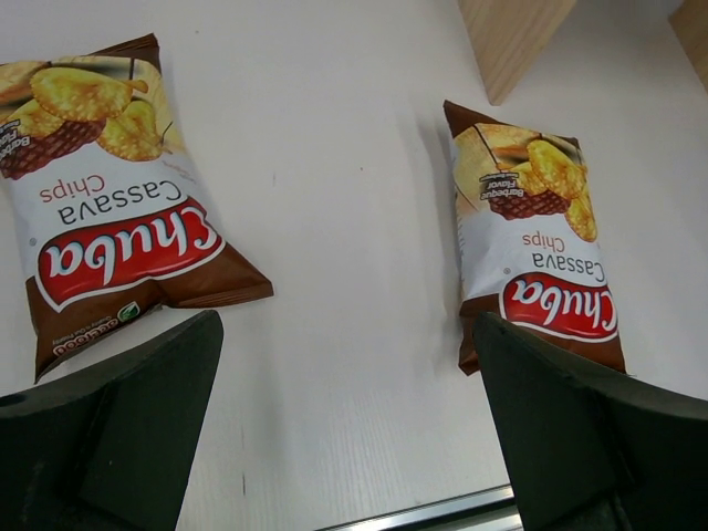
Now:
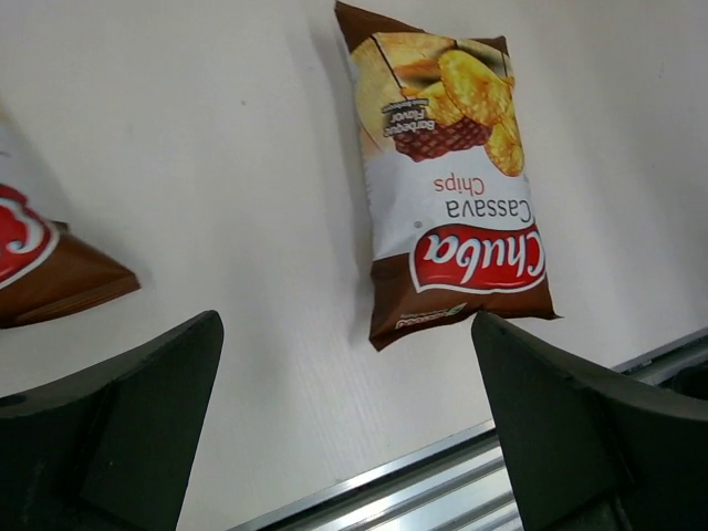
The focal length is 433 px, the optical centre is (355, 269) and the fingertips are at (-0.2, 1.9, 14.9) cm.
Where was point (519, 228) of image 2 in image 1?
[594, 285]
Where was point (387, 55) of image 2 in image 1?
[486, 139]
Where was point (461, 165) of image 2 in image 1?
[546, 226]
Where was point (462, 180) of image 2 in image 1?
[546, 238]
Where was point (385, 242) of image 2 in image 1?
[476, 285]
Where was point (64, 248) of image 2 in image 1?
[226, 252]
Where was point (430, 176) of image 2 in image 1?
[519, 232]
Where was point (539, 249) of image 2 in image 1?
[612, 307]
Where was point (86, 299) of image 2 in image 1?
[232, 296]
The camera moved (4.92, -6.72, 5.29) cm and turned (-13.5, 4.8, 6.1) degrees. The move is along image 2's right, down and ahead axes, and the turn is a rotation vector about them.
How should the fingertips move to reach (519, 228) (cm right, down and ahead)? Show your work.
In image 1: (594, 285)
Lens distortion: small
Corrected for the turn = (594, 285) rotated by (13.5, -4.8, -6.1) degrees = (549, 160)
Disparity in y = 160 - 228 = -68 px
Pixels from centre = 160 - 269 = -109 px
Depth = (focal length * move down - pixels from centre * move ahead) / disparity = (433 * (-6.72) - (-109) * 5.29) / (-68) = (-2909.76 - (-576.61)) / (-68) = -2333.15 / (-68) = 34.3 cm
Right of the camera = (x - centre x) * depth / focal length = (519 - 355) * 34.3 / 433 = 13.0 cm
Down from the camera = (y - centre y) * depth / focal length = (228 - 269) * 34.3 / 433 = -3.2 cm
From the fingertips = (right, down, depth) - fingertips = (13.0, -3.2, 34.3) - (-0.2, 1.9, 14.9) = (13.2, -5.1, 19.4) cm
Between the fingers? no
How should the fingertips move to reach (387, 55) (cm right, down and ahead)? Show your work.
In image 1: (486, 139)
Lens distortion: small
Corrected for the turn = (486, 139) rotated by (13.5, -4.8, -6.1) degrees = (438, 8)
Disparity in x = 438 - 387 = 51 px
Pixels from centre = 438 - 355 = 83 px
Depth = (focal length * move right - pixels from centre * move ahead) / disparity = (433 * 4.92 - 83 * 5.29) / 51 = (2130.36 - 439.07) / 51 = 1691.29 / 51 = 33.2 cm
Right of the camera ~ 2.5 cm
Down from the camera ~ -16.5 cm
From the fingertips = (right, down, depth) - fingertips = (2.5, -16.5, 33.2) - (-0.2, 1.9, 14.9) = (2.7, -18.4, 18.3) cm
Between the fingers? no
